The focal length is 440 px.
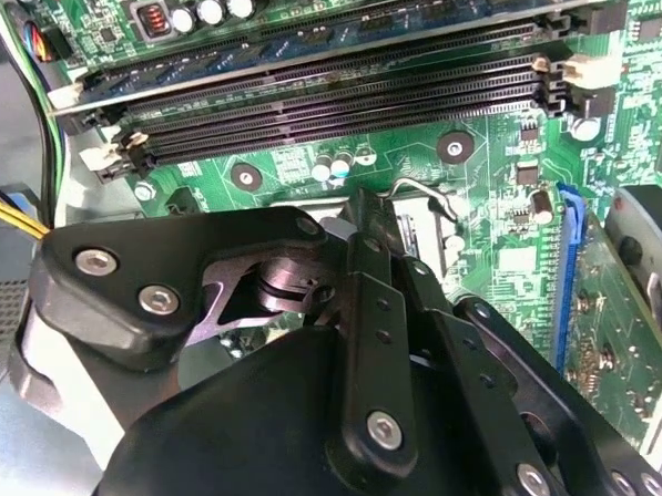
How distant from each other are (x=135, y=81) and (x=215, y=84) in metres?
0.024

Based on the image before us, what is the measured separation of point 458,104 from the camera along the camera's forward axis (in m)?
0.130

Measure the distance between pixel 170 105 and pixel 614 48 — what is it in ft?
0.443

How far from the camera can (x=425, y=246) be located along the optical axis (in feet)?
0.543

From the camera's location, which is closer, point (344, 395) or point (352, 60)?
point (344, 395)

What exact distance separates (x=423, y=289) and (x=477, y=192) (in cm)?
5.5

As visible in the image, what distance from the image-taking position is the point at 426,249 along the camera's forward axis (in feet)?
0.547

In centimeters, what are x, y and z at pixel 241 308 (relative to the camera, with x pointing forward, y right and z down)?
(11.2, -2.3, 1.5)

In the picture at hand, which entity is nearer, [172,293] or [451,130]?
[172,293]

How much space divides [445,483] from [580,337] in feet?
0.378

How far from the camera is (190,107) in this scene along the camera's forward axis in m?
0.147

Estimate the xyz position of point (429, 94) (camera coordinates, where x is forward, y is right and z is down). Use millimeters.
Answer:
(128, 29, -45)

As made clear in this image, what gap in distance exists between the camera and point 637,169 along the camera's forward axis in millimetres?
138

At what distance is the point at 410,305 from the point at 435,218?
5.6 cm

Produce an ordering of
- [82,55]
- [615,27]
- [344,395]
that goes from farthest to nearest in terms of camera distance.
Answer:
[82,55] → [615,27] → [344,395]

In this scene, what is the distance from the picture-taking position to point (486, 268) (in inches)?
6.89

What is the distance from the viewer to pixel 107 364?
0.234 ft

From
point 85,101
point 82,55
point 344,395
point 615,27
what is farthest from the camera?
point 82,55

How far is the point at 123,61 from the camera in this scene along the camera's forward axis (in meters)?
0.142

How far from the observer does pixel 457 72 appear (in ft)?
0.403

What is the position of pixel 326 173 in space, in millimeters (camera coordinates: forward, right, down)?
(150, -1, -26)

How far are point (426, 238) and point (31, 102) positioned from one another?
0.489 ft
